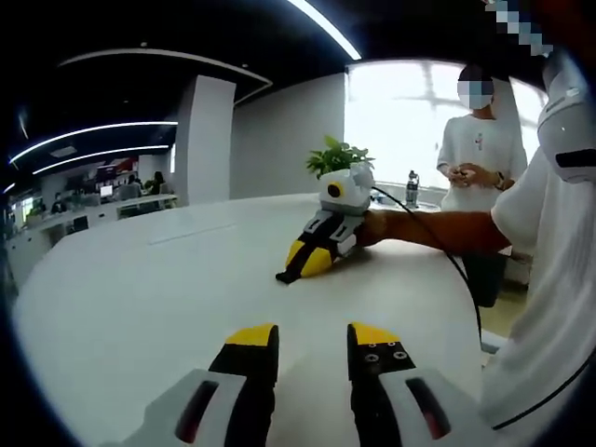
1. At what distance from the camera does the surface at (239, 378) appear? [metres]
0.056 metres
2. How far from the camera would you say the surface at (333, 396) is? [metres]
0.097 metres
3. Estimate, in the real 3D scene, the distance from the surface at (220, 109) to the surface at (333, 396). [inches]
114.9 inches
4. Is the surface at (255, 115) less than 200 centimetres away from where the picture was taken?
nope
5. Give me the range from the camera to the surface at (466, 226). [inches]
11.1 inches
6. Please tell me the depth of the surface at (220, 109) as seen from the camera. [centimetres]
208.9 centimetres
